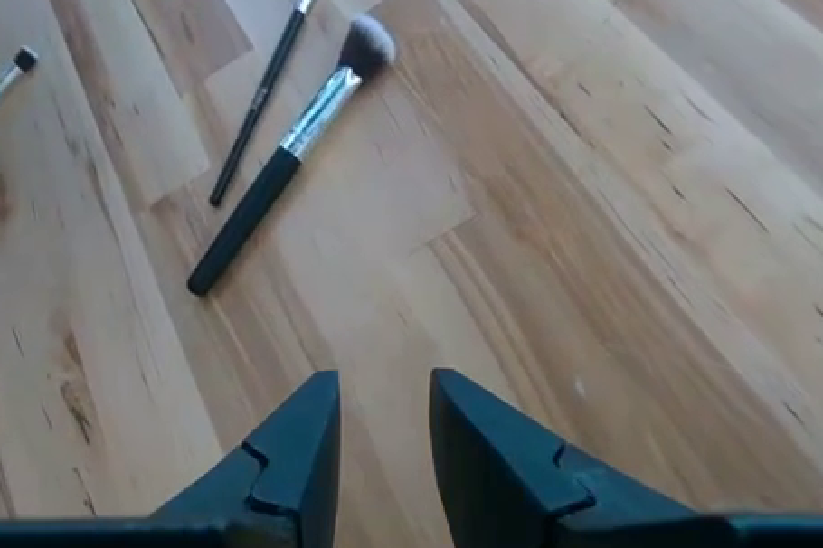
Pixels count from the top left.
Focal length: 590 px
Tell me how to nudge the arm so it's aiming right at the silver ferrule at column 342, row 85.
1: left 0.8cm and up 5.0cm
2: left 0.8cm and down 5.0cm
1
What is the remaining forward travel for the fingers to reach the silver ferrule at column 342, row 85?
1: 26.0cm
2: 16.9cm
2
Should the arm shift up or down, in the image from its camera, to be aimed at the pale-tipped makeup brush at column 369, row 47?
1: up
2: down
1
In gripper-forward terms, how far away is the pale-tipped makeup brush at column 369, row 47 from the tips?
1: 28.2cm
2: 7.0cm
3: 11.1cm
4: 17.7cm
4
